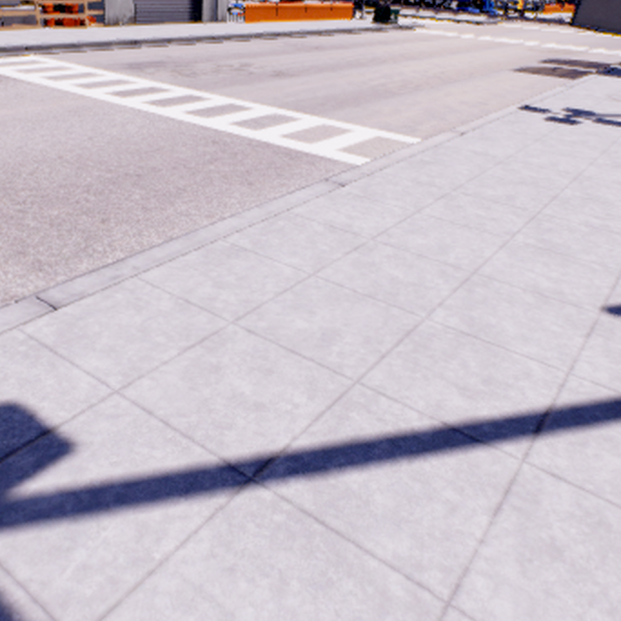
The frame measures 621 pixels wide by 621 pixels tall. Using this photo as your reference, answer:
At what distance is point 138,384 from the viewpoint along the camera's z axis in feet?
13.8

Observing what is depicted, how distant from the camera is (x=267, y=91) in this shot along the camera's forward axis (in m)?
16.5

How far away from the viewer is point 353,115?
48.0 feet

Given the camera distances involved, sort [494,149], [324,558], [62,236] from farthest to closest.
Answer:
[494,149]
[62,236]
[324,558]

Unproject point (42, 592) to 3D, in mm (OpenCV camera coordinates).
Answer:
(-1316, 1377, 2748)

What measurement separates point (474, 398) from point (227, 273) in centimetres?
268

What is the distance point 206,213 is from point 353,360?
405cm

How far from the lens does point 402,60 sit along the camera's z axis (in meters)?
25.6

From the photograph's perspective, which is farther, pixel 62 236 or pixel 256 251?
pixel 62 236

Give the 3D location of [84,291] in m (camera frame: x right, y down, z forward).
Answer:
(-2.11, -0.18, 5.20)

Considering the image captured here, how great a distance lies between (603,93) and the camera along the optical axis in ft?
64.0

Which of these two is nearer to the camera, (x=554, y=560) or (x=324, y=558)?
(x=324, y=558)

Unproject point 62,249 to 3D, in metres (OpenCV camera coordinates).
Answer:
(-2.92, -0.72, 6.53)

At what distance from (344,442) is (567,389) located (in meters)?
1.99

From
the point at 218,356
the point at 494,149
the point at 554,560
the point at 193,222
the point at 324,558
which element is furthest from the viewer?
the point at 494,149

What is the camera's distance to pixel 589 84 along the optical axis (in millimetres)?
21204

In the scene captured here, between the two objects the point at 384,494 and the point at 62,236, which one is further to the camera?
the point at 62,236

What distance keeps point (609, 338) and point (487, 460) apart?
2.34 metres

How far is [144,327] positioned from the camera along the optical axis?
4846 mm

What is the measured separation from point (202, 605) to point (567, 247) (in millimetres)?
6281

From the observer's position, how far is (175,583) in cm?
290

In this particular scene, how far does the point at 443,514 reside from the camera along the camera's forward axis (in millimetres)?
3533

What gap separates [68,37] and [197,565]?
2441 cm
